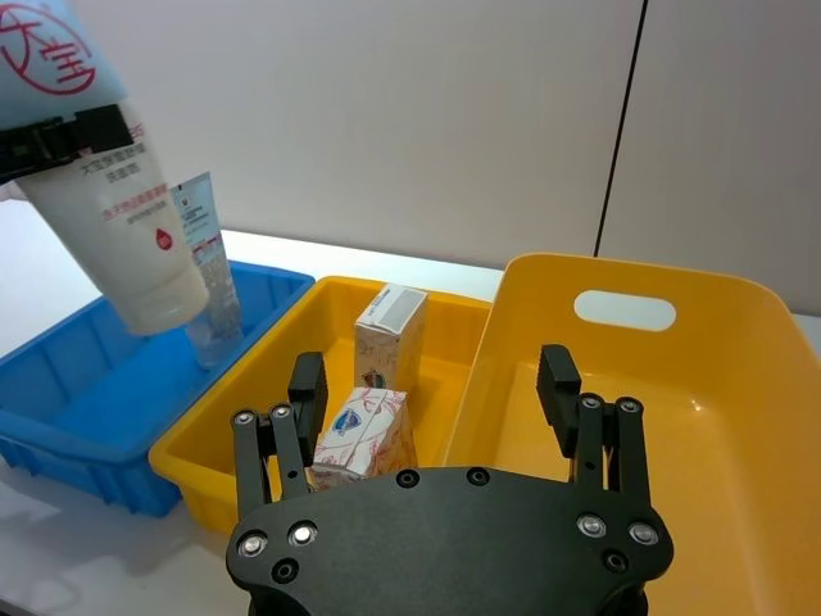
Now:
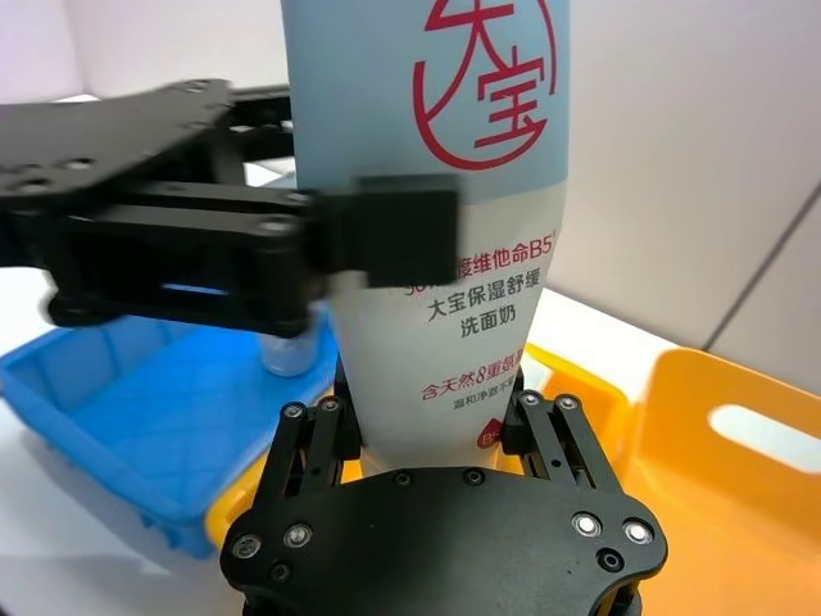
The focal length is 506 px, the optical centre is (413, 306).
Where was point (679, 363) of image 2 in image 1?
[528, 266]
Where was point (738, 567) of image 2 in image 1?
hidden
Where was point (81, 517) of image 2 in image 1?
[49, 510]
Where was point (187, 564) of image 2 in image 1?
[150, 522]
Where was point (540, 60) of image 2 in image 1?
moved
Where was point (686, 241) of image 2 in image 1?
[537, 187]
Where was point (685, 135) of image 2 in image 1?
[503, 100]
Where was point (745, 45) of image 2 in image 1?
[518, 22]
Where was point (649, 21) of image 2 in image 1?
[445, 20]
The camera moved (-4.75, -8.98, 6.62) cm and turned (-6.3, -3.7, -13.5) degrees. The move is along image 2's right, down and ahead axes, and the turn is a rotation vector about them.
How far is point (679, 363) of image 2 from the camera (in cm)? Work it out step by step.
Same point in image 1: (528, 266)
Lens distortion: small
Corrected for the turn = (528, 266) rotated by (6.3, 3.7, 13.5) degrees = (577, 242)
Disparity in y = 242 − 363 = -121 px
Pixels from centre = 242 − 306 = -64 px
Depth = (focal length × move down − pixels from centre × move ahead) ÷ disparity = (506 × (-8.98) − (-64) × 6.62) ÷ (-121) = (-4543.88 − (-423.68)) ÷ (-121) = -4120.2 ÷ (-121) = 34.1 cm
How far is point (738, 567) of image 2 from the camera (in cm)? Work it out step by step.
Same point in image 1: hidden, so can't triangulate
Depth ≈ 34.9 cm
